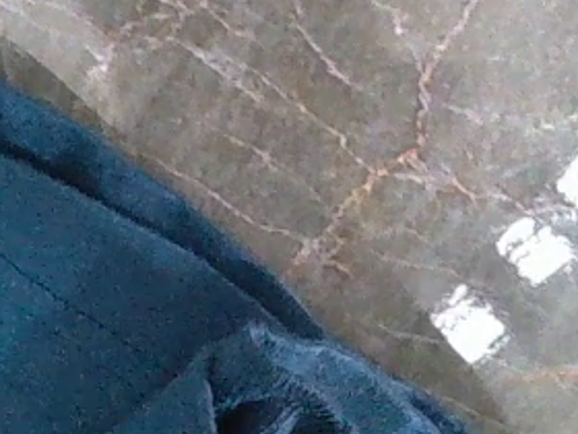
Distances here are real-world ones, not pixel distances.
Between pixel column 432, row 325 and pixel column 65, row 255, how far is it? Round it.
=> 0.06m
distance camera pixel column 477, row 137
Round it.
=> 0.12m
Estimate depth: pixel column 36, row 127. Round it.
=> 0.11m
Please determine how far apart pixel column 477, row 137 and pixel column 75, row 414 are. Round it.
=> 0.08m
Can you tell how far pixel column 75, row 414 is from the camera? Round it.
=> 0.13m
